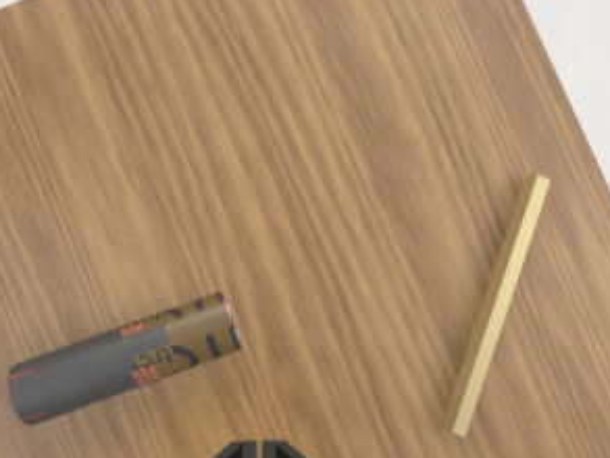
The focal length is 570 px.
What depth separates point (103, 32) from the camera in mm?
138

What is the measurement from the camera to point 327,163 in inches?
5.61

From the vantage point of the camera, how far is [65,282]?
13.2 centimetres

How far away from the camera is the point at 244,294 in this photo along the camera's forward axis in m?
0.137

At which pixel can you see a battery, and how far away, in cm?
(123, 359), 11.8 cm

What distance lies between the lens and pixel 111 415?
0.428 feet

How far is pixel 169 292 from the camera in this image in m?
0.135

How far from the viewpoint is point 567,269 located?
148 millimetres

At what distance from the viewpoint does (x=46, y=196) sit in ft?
0.435
